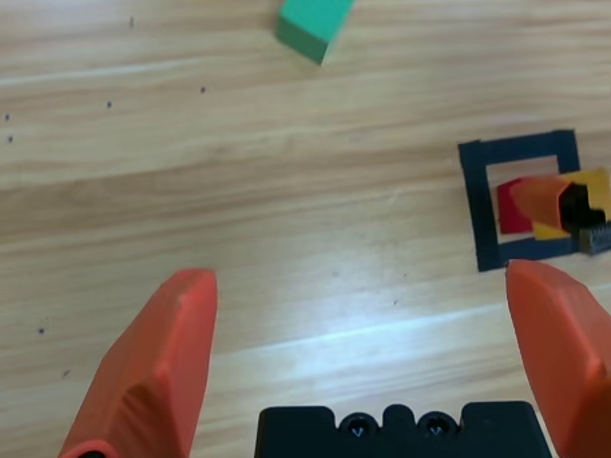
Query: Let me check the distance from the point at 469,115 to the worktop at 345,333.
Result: The distance of the point at 469,115 from the worktop at 345,333 is about 19.9 cm.
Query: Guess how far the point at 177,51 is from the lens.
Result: The depth of the point at 177,51 is 39.9 cm.
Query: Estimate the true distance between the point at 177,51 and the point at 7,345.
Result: The actual distance between the point at 177,51 and the point at 7,345 is close to 24.2 cm.
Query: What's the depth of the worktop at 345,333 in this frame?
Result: Along the camera's viewing axis, the worktop at 345,333 is 39.4 cm out.
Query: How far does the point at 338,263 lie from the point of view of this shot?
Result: In this image, the depth of the point at 338,263 is roughly 39.8 cm.
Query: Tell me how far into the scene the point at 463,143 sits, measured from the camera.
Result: The z-distance from the camera to the point at 463,143 is 41.5 cm.
